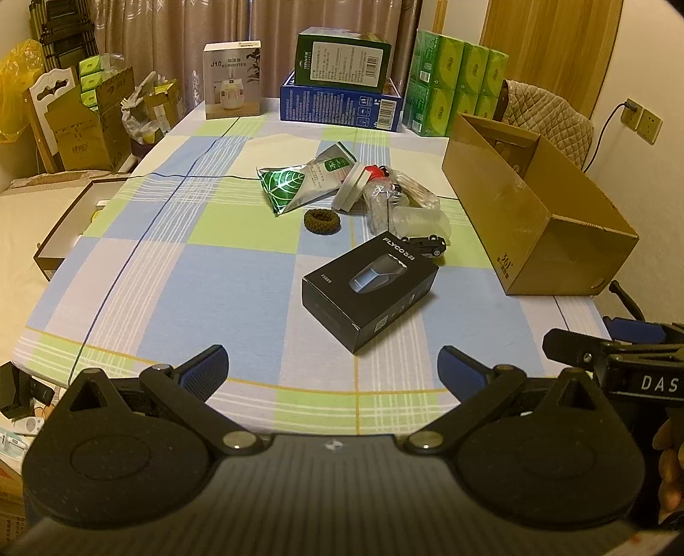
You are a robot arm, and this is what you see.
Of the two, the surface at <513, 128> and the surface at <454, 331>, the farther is the surface at <513, 128>.
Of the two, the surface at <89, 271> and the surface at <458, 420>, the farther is the surface at <89, 271>.
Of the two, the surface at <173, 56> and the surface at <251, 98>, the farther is the surface at <173, 56>.
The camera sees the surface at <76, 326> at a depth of 0.275 m.
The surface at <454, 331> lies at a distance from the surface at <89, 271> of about 0.461 m.
